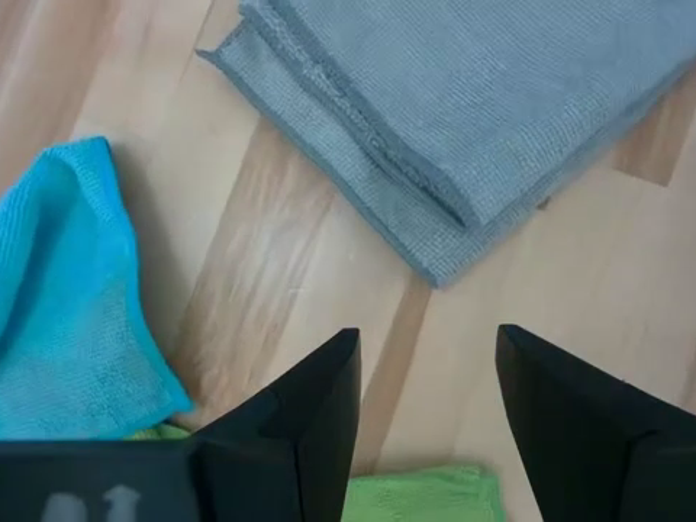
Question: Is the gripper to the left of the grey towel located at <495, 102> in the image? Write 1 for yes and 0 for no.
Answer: 1

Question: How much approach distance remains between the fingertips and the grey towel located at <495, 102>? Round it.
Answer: Roughly 4in ahead of the tips.

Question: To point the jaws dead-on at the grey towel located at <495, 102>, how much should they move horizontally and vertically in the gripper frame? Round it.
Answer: You'd move 1in to the right and 2in up.

